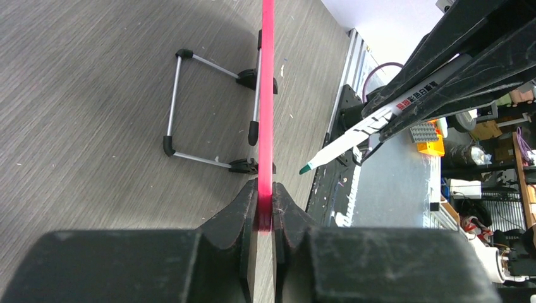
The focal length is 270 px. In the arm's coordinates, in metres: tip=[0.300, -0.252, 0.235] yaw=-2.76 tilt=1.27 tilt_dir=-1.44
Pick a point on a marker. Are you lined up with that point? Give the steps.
Marker: pixel (373, 123)
Going straight down, the gripper lands at: (145, 214)
Offset right in the picture ~ 0.045 m
Offset up in the picture ~ 0.035 m
Picture right, in the arm's axes = (cos(yaw), sin(yaw)) = (cos(-2.76), sin(-2.76)) = (-0.928, -0.372)
Picture up, in the arm's axes = (-sin(yaw), cos(yaw)) = (0.372, -0.928)
Move = offset right * picture right + offset up * picture up = 0.045 * (-0.928, -0.372) + 0.035 * (0.372, -0.928) = (-0.029, -0.049) m
New position = tip + move = (0.300, -0.252) + (-0.029, -0.049) = (0.271, -0.301) m
Distance to move = sqrt((-0.029)**2 + (-0.049)**2) = 0.057 m
Lined up (within 0.02 m)? 0.057 >= 0.02, so no
